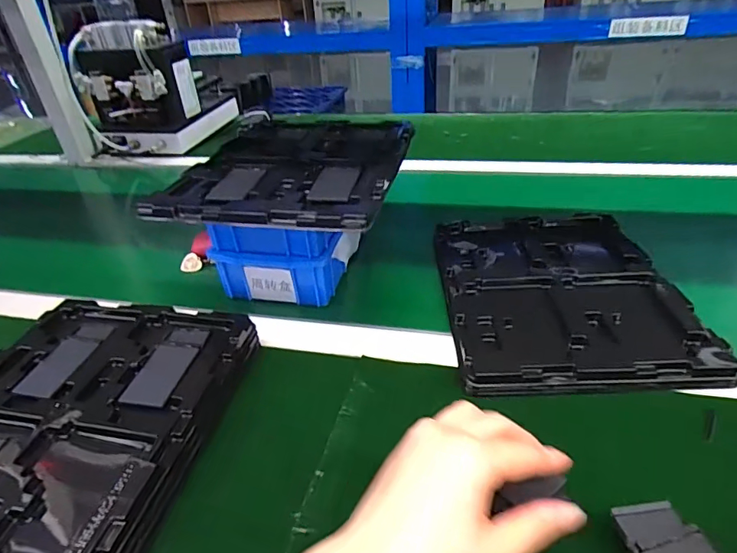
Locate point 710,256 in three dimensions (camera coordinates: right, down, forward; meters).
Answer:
(0.476, -0.027, 0.665)

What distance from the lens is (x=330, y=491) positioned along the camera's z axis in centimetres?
33.9

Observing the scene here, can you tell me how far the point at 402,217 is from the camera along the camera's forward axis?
629mm

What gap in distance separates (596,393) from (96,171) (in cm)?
99.6

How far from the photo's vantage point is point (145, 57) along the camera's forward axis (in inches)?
33.90

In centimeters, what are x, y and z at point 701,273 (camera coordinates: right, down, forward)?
(46.9, -0.5, 67.4)

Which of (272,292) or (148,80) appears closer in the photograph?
(272,292)

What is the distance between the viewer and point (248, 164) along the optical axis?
0.507 m

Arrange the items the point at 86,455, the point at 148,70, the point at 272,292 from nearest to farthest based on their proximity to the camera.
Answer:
1. the point at 86,455
2. the point at 272,292
3. the point at 148,70

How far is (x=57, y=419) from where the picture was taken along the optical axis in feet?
1.200

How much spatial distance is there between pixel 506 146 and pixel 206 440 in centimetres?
76.7

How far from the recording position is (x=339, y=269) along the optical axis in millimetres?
545

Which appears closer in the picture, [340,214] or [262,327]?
[340,214]

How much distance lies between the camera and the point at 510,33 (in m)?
2.403

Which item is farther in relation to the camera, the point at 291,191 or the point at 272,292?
the point at 272,292

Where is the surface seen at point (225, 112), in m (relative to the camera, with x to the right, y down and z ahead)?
(-0.325, -0.371, 1.075)

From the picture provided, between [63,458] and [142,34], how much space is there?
2.552 feet

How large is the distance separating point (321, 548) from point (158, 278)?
112.9 cm

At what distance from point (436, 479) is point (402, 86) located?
2324 millimetres

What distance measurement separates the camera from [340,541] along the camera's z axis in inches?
9.03

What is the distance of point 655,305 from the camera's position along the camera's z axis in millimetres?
446

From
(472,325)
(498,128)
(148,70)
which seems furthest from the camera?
(498,128)

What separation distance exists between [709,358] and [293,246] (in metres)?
0.376
